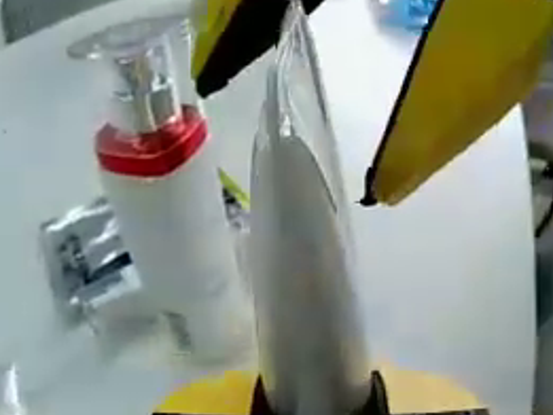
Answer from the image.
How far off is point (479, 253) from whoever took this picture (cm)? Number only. 26.9
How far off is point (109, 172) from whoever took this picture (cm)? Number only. 15.9
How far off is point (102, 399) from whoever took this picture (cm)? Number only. 20.9
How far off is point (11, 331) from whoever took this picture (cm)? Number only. 24.6
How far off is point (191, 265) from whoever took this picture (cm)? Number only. 18.1
